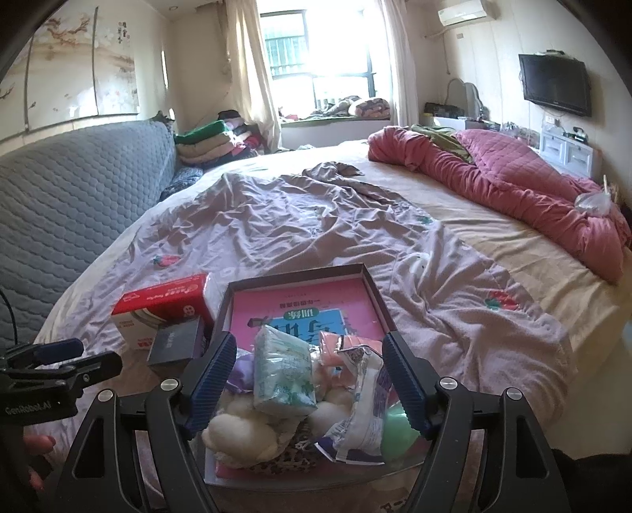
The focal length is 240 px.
Tell me the depth offset from point x=349, y=370 to point x=172, y=133. (Unit: millimeters)
Answer:
approx. 1269 millimetres
How far into the scene is point x=269, y=251, counting from the camera (millimeters)?
Answer:
approx. 513 millimetres
Please tell me the depth of point x=277, y=205 as seen from the camera. (Unit: millimeters)
Answer:
approx. 726 millimetres
How far is point x=236, y=95 from where the picture was taken (millimeters)?
Answer:
approx. 2107 millimetres
Is point x=270, y=397 in front of point x=225, y=96, as seen from the camera? (yes/no)
Answer:
yes
